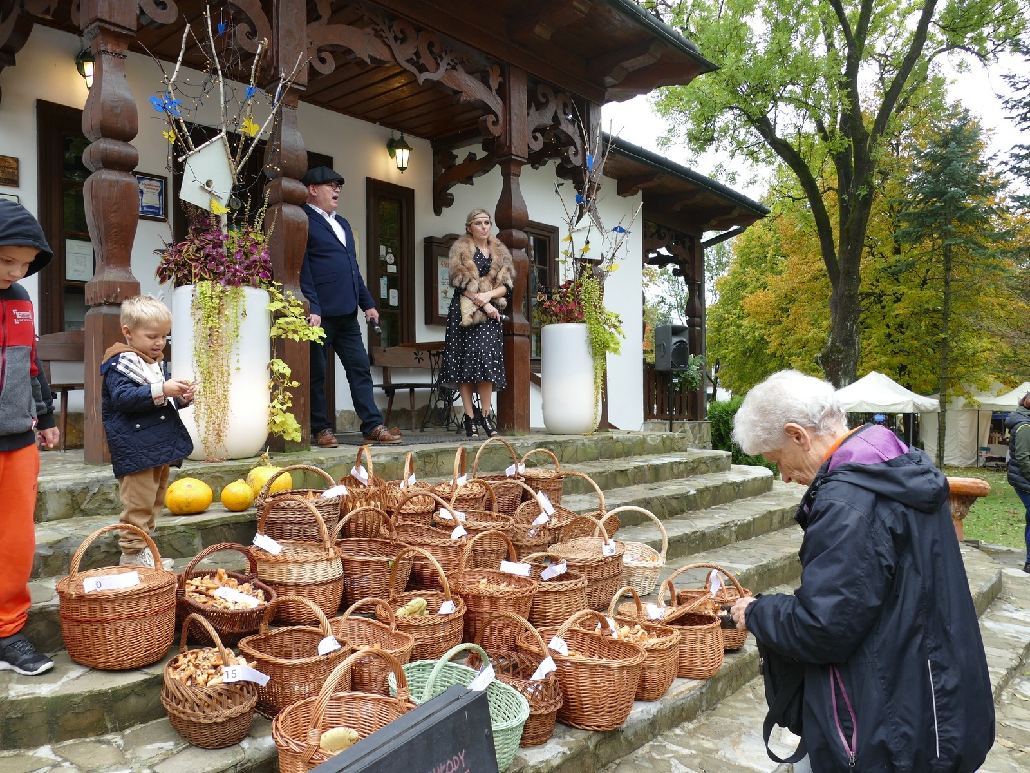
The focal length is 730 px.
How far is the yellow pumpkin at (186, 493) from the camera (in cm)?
360.2
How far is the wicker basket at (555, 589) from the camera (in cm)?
330.7
